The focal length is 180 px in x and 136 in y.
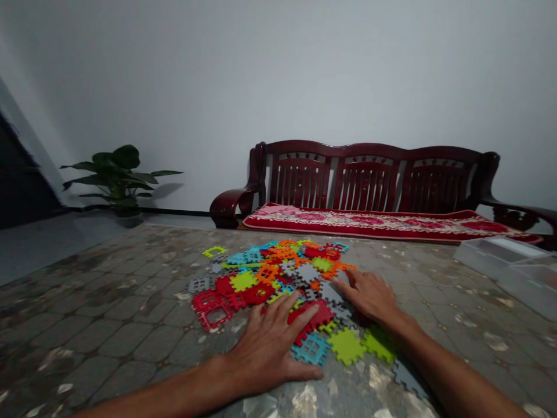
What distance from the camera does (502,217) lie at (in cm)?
100.5

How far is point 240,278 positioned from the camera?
1.444 feet

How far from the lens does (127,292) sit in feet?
1.49

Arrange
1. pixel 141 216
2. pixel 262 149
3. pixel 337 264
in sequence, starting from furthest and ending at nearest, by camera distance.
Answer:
pixel 141 216 > pixel 262 149 > pixel 337 264

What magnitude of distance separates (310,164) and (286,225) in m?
0.71

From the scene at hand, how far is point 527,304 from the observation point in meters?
0.34

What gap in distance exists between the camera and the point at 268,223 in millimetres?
1013

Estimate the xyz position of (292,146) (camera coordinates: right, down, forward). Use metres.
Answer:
(0.113, -0.615, 1.344)

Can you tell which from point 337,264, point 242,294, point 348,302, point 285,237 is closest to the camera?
point 348,302

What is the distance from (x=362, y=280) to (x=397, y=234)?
0.69 metres

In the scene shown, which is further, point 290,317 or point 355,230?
point 355,230

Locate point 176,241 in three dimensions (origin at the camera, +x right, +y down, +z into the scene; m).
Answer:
(-0.331, 0.143, 0.659)

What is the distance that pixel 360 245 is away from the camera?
0.59m

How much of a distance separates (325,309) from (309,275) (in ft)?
0.32

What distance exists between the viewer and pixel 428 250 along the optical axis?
0.56 metres

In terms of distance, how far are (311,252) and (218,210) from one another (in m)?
0.62

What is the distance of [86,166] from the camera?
1.64 metres

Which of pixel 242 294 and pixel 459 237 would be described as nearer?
pixel 242 294

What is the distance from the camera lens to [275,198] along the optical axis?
1422 millimetres

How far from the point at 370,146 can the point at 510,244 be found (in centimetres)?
107.4

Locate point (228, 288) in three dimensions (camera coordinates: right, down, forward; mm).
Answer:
(-105, 228, 417)

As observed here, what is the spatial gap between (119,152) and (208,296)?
175.9 centimetres
